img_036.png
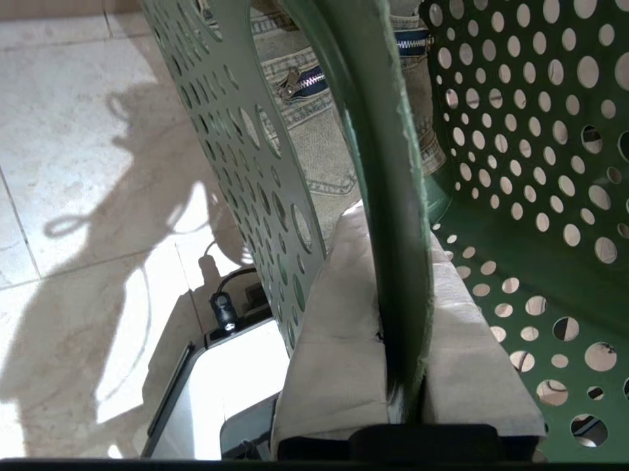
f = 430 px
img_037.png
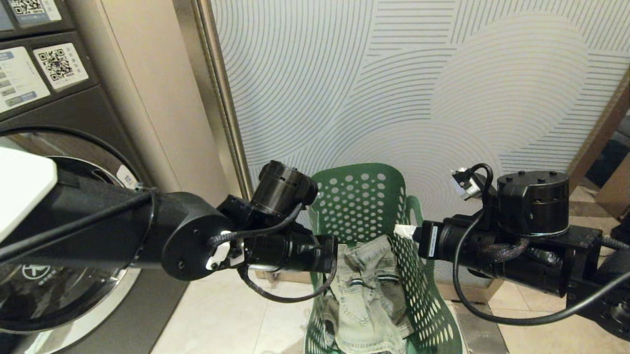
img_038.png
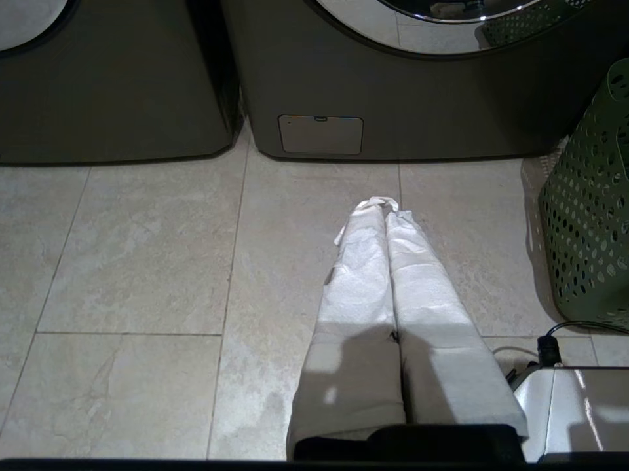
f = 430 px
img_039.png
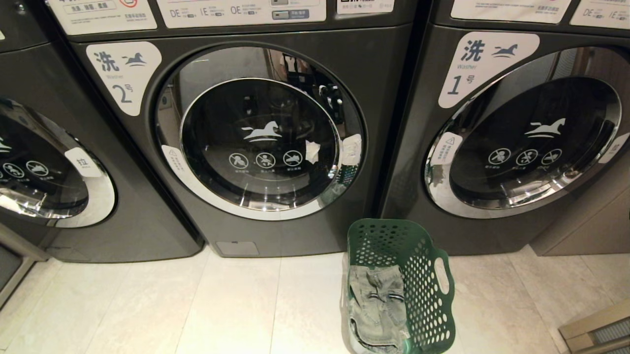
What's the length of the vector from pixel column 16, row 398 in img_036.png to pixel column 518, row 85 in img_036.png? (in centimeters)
Roughly 85.8cm.
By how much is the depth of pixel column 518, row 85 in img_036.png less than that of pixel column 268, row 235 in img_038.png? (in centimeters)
62.7cm.
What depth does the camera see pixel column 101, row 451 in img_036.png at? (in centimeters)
Roughly 75.8cm.
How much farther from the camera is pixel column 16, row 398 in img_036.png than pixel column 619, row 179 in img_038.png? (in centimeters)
16.3cm.
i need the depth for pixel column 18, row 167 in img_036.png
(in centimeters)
Roughly 72.2cm.
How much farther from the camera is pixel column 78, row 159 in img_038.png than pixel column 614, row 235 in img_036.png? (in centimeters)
70.3cm.
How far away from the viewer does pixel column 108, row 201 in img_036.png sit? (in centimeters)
Roughly 75.6cm.
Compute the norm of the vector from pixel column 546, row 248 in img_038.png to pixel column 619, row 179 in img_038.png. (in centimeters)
Roughly 26.4cm.
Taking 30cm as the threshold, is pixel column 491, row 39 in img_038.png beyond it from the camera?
Yes.
